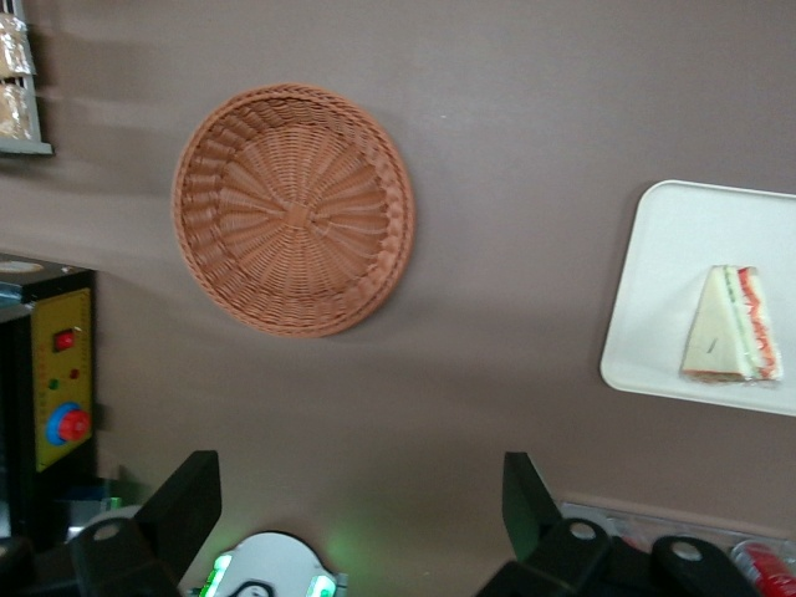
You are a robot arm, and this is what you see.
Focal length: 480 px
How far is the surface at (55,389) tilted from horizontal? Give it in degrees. 89
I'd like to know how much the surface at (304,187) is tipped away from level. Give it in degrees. 3
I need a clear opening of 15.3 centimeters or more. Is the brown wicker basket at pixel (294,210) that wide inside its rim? yes
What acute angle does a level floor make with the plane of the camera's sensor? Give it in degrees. 14
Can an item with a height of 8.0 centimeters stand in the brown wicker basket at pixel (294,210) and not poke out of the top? no
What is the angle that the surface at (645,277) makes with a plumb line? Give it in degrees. 90
